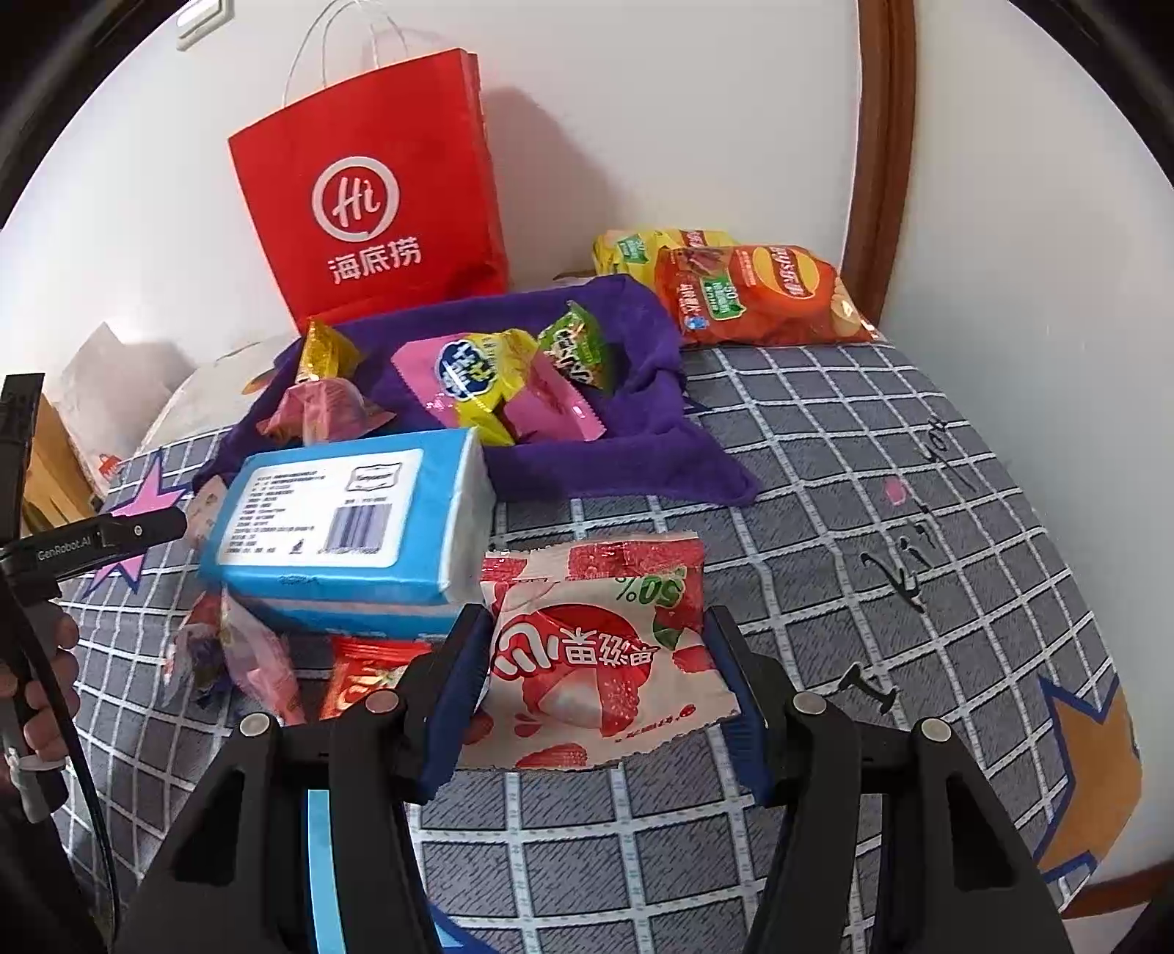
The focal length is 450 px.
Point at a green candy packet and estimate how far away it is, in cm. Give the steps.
Pixel: (572, 343)
Edge pixels: (554, 321), (612, 379)
Apparent size = √((612 - 554)² + (379 - 321)²) = 82 px
True size ≈ 5.7 cm
Distance from the camera = focal length × true size / apparent size = 450 × 5.7 / 82 = 31.3 cm
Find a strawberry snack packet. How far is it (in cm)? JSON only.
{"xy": [601, 667], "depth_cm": 9.5}
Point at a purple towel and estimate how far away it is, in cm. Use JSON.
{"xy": [650, 452], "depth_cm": 23.0}
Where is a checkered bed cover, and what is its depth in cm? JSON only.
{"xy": [650, 853], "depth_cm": 13.1}
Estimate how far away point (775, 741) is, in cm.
6.6
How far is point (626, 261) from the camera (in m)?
0.381
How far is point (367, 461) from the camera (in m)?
0.198
